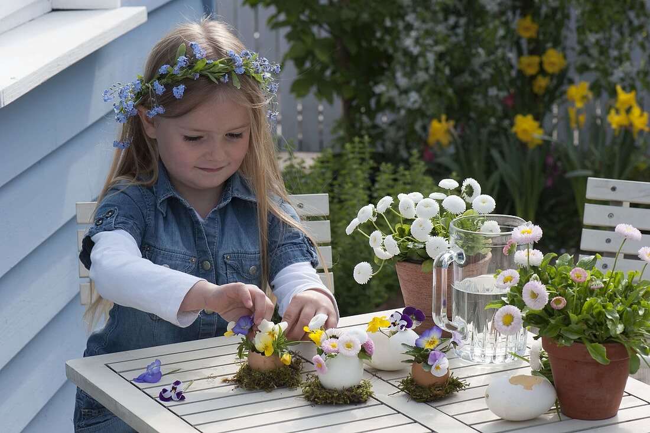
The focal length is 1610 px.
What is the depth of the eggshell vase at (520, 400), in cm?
176.9
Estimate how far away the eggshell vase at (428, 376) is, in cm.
183.1
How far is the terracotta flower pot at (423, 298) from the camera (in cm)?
203.3
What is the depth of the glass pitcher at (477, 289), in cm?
189.9
